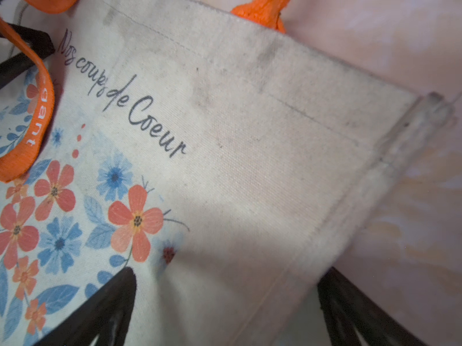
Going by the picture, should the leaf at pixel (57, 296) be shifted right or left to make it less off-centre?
Right
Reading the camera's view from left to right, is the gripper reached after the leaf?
Yes
